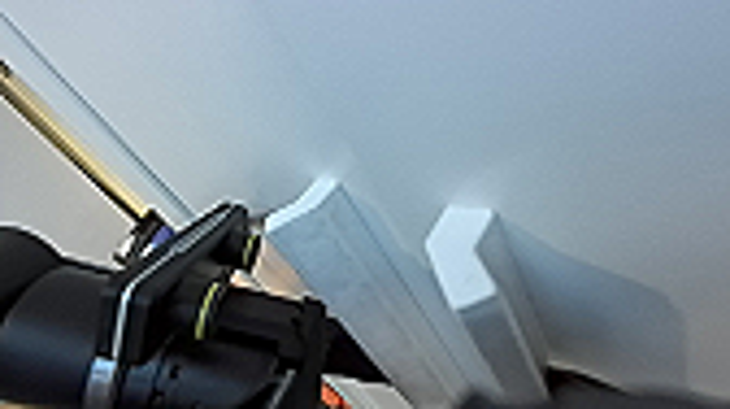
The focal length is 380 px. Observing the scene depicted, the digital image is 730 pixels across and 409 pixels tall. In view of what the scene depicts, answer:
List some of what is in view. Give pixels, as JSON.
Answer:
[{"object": "handles", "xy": [371, 284]}]

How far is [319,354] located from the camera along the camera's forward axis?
18.0 cm

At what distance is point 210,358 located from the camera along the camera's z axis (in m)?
0.165

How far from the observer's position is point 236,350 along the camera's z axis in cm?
17.3

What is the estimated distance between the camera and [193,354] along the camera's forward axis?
0.165m

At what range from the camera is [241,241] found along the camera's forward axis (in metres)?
0.191

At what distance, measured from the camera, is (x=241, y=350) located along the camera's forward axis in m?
0.173

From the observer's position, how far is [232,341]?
17.6cm
